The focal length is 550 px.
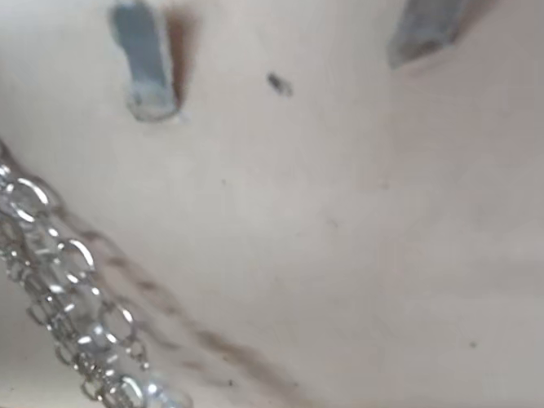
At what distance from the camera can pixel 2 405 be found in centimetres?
14.2

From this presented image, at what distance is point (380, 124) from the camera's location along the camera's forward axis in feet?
0.272

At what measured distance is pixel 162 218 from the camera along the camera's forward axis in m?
0.097

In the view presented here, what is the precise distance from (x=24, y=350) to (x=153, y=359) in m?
0.039

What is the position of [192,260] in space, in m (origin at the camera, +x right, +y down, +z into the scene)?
(-0.015, 0.010, 0.101)

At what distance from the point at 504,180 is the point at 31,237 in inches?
3.21

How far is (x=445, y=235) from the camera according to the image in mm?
90

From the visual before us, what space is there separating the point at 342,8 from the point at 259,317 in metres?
0.053

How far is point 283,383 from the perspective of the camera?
4.39 inches

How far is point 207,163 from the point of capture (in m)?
0.091

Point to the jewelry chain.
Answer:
(91, 334)

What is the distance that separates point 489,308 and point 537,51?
0.129 ft

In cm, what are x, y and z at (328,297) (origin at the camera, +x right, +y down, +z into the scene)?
(1.0, 1.6, 9.9)

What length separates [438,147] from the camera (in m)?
0.083

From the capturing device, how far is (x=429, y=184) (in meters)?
0.086
